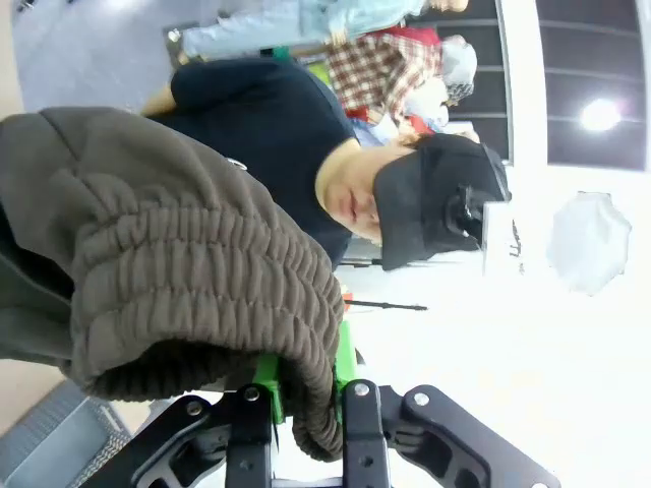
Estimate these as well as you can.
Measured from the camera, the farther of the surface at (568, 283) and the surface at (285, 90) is the surface at (568, 283).
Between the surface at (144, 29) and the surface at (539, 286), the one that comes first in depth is the surface at (144, 29).
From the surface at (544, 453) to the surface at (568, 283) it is 0.94 metres.
